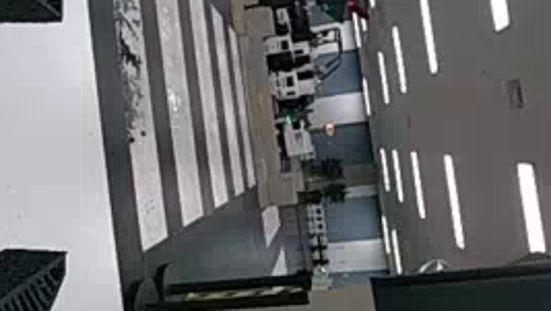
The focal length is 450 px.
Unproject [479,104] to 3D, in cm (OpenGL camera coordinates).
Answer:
(211.8, 54.7, -490.7)

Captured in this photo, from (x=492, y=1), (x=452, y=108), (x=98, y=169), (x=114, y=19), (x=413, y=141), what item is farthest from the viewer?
(x=413, y=141)

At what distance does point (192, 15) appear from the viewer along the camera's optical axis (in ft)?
13.73

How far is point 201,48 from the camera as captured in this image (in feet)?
14.21

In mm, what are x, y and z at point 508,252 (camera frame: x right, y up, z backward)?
(2267, -947, -4696)

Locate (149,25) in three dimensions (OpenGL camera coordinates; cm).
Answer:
(-87.4, 90.1, -299.2)

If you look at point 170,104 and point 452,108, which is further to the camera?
point 452,108

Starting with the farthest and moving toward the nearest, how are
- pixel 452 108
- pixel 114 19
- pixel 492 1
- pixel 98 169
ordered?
pixel 452 108 > pixel 492 1 > pixel 114 19 > pixel 98 169

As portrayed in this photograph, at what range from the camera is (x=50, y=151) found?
524mm

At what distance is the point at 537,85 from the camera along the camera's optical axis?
3594 mm

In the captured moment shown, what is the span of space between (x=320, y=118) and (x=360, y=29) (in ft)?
8.77

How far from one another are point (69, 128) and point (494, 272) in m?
1.45

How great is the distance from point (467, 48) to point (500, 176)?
1.41 metres

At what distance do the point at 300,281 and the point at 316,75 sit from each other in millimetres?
8376

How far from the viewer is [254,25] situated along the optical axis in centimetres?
678.8

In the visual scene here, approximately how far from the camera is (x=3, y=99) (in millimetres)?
450

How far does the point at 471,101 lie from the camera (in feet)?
16.85

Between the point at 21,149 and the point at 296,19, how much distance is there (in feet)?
32.57

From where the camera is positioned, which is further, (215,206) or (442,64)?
(442,64)

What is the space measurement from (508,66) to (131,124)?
3263mm

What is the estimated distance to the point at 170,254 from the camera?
2.91 meters

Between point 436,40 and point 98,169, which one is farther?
point 436,40

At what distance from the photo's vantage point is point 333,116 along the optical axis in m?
13.05
